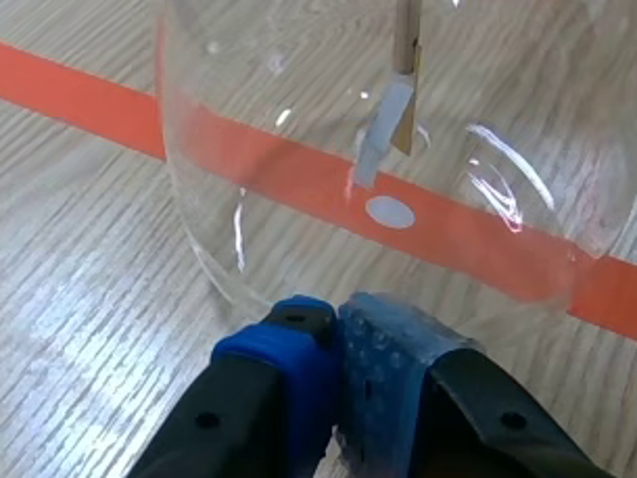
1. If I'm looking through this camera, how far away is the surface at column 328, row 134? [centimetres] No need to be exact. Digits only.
21
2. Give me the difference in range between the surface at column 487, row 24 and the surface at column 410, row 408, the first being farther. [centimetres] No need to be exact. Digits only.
13
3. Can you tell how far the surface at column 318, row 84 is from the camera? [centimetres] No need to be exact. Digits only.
23
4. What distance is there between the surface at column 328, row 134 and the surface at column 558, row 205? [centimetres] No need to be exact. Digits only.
6
